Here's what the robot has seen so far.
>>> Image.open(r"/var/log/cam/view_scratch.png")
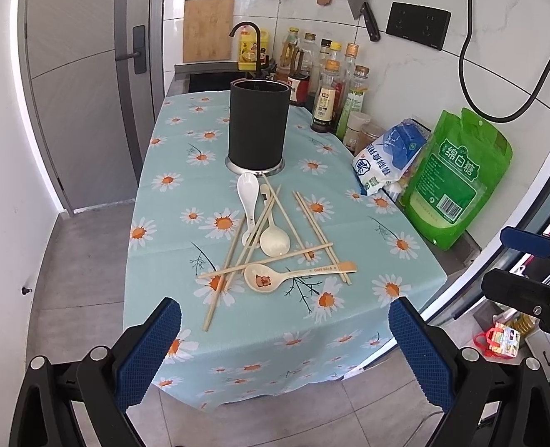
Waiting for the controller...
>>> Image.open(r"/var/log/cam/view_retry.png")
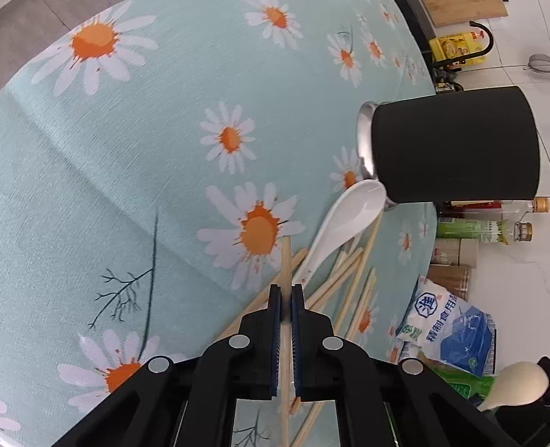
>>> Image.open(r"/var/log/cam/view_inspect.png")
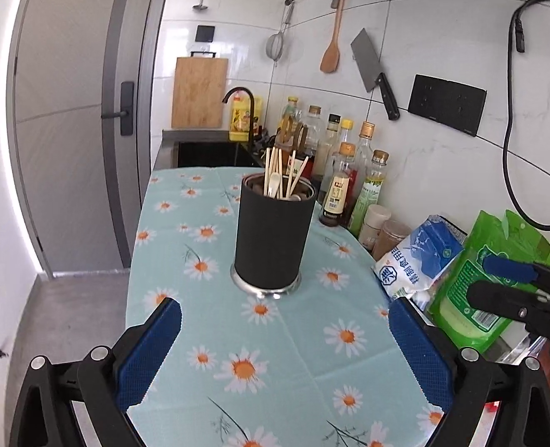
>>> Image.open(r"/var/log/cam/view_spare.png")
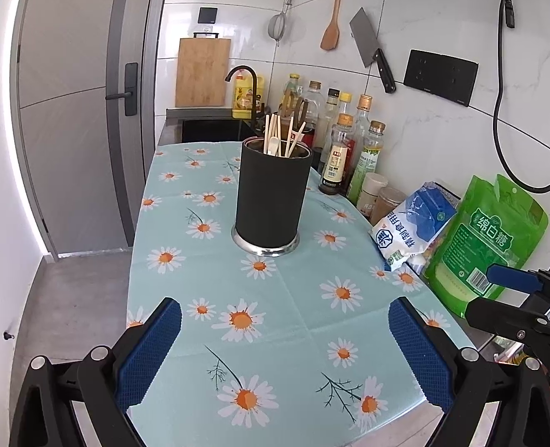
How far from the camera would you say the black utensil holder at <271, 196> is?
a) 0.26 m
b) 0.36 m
b

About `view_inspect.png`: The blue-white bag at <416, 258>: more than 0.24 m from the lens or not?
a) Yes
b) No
a

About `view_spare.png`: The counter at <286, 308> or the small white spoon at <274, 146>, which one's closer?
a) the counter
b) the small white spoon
a

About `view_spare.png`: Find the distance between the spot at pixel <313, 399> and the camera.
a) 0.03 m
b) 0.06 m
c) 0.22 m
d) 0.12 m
c

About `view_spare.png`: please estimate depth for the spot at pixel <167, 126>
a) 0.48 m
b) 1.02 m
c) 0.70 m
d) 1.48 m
b

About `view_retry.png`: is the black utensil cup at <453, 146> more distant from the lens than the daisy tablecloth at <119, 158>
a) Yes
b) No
a

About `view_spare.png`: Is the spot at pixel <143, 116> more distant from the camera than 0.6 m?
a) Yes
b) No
a

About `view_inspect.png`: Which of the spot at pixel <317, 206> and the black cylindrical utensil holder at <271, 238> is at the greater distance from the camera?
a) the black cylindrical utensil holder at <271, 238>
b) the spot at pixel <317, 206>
b

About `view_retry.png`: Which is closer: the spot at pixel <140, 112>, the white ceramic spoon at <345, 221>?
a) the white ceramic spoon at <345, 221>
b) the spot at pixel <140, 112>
b

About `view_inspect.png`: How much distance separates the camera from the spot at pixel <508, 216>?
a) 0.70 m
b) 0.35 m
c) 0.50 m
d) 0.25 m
d

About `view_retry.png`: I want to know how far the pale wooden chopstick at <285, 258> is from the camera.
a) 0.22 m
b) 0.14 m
b

